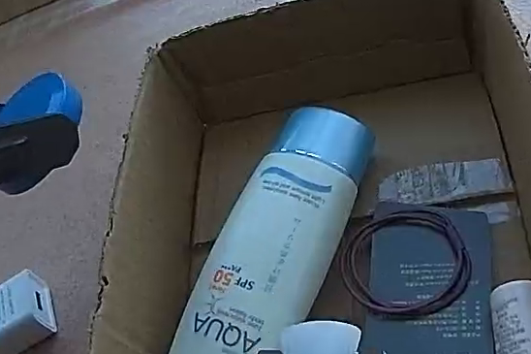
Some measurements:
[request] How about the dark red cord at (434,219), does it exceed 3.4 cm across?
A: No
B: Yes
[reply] B
